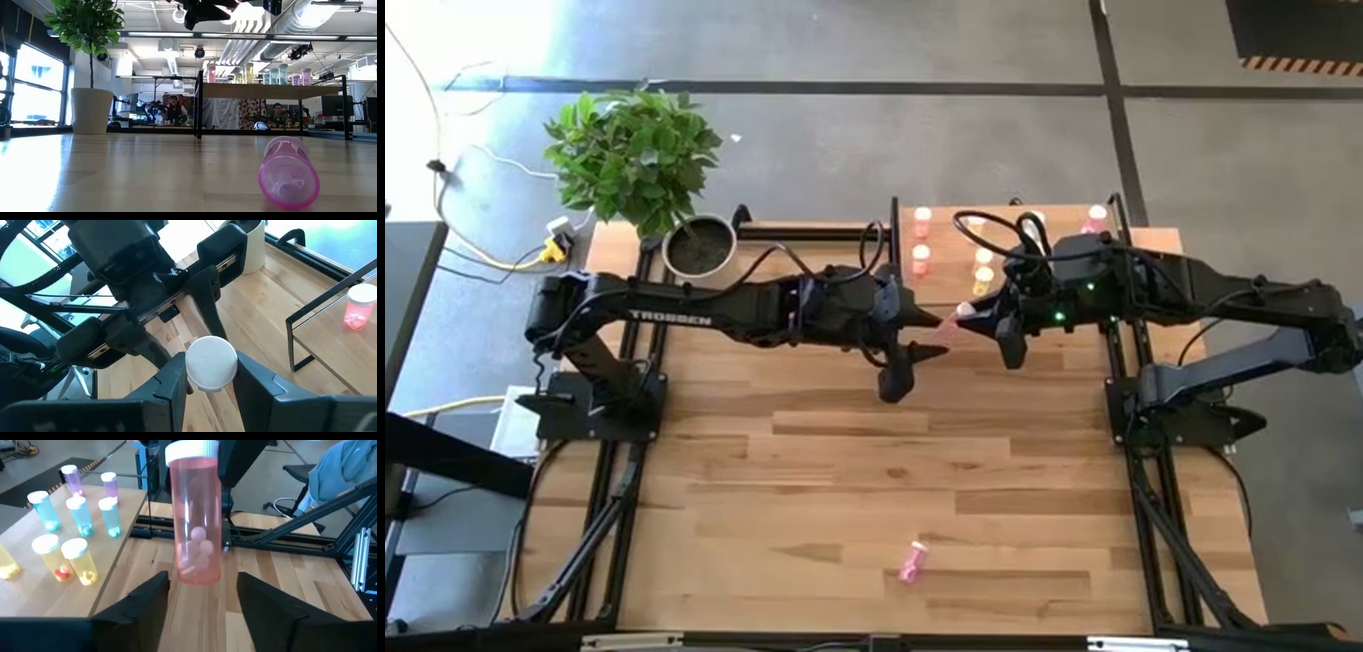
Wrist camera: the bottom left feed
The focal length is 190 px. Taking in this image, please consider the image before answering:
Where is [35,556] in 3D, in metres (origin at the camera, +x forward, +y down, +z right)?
(0.280, 0.015, -0.224)

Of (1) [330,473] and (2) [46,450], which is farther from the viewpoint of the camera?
(2) [46,450]

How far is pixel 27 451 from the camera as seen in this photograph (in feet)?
10.48

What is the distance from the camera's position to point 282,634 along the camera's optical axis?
0.07m

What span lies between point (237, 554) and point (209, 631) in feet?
0.77

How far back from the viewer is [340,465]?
56.62 inches

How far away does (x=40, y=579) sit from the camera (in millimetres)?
251

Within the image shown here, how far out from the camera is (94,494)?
421 mm

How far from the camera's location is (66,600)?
231mm

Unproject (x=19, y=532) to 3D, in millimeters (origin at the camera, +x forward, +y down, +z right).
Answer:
(315, -22, -280)

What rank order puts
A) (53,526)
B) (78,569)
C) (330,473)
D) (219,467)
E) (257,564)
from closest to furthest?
(219,467) < (78,569) < (53,526) < (257,564) < (330,473)

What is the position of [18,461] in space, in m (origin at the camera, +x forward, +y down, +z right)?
(2.935, -1.304, -2.611)

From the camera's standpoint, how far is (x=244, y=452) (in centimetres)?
8.1

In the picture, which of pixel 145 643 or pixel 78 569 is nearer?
pixel 145 643

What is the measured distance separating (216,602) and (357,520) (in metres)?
0.40

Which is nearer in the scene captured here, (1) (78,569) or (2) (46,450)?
(1) (78,569)

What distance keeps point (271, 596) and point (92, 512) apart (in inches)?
14.83

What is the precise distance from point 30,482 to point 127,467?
50.29 inches

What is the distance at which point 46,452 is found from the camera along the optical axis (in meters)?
3.27

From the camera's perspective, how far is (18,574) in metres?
0.26

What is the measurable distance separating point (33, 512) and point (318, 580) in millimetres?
642

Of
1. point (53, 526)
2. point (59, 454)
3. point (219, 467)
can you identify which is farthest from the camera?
point (59, 454)

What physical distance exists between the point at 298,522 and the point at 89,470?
9.973 ft
